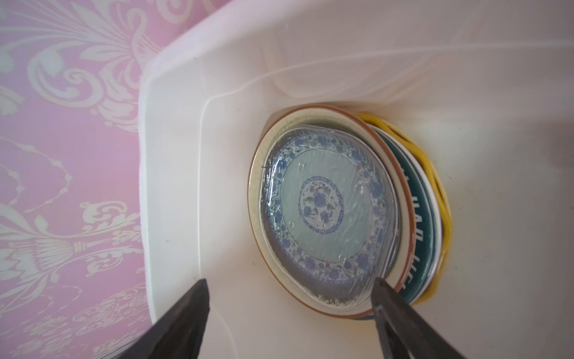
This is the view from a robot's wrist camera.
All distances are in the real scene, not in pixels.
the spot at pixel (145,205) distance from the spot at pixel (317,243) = 17 centimetres
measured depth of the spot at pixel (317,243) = 21 centimetres
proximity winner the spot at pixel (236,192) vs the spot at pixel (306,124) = The spot at pixel (306,124)
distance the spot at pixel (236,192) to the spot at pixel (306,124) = 12 centimetres
